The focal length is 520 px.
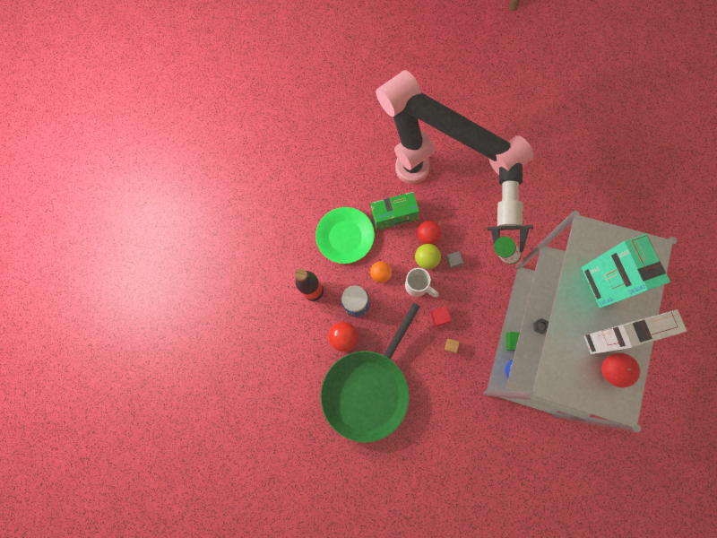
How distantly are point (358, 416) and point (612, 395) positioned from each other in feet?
2.245

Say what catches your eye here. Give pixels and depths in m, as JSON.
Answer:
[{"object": "bottle", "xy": [308, 284], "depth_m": 1.344}, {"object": "cube", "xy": [454, 260], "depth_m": 1.475}, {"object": "jar", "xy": [356, 301], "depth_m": 1.395}, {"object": "pan", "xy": [367, 392], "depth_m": 1.438}]

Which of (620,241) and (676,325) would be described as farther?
(620,241)

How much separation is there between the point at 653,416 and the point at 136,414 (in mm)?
1421

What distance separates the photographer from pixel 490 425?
140.6 centimetres

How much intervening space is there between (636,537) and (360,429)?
0.755 m

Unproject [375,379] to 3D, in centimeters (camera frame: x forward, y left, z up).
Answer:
(144.5, -4.6, -30.9)

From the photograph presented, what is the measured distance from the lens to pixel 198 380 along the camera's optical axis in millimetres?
1474

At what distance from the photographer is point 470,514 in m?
1.359

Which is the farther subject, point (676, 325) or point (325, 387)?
point (325, 387)

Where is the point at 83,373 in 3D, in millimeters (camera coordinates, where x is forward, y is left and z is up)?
(1496, 794, -302)

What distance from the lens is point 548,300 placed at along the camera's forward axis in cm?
123.5

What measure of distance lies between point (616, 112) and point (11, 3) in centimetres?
205.8

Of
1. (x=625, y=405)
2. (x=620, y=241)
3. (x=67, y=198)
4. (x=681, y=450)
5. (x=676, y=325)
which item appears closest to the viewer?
(x=676, y=325)

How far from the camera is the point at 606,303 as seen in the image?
96.4 centimetres

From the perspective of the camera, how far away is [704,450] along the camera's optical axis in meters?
1.363

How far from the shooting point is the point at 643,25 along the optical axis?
165.0 cm

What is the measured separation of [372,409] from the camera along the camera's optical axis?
142.7cm
